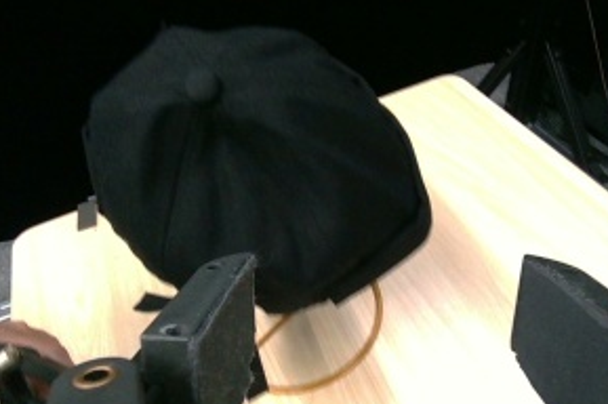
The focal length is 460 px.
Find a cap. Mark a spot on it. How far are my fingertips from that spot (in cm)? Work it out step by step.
Where the fingertips would meet: pixel (376, 277), depth ≈ 11.2 cm
Cap: pixel (255, 175), depth ≈ 22.5 cm
Forward = object depth − fingertip depth = 22.5 − 11.2 = 11.3 cm
Right of the fingertips ≈ -5.0 cm
Down from the fingertips ≈ -4.3 cm
Total distance = √(forward² + right² + down²) = √(11.3² + (-5.0)² + (-4.3)²) = 13.1 cm
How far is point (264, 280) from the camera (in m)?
0.24
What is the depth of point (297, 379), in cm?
37.9
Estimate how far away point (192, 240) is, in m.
0.23
